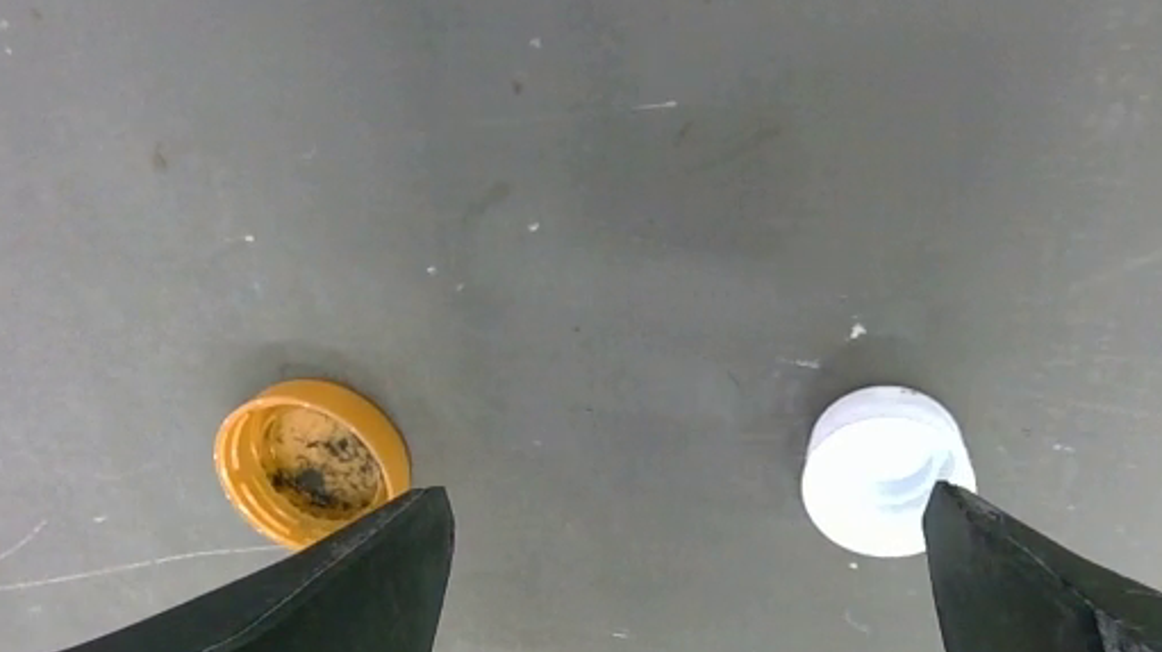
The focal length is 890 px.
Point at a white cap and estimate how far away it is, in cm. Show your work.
Position in the image: (885, 441)
Edge pixels: (830, 536), (936, 402)
Size in pixels = √((936 - 830)² + (536 - 402)²) = 171 px
Real size ≈ 3.2 cm
Depth = focal length · real size / size in pixels = 890 · 3.2 / 171 = 16.7 cm
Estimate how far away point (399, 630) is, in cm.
12.6
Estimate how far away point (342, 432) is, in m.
0.20
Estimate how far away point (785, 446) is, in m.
0.18
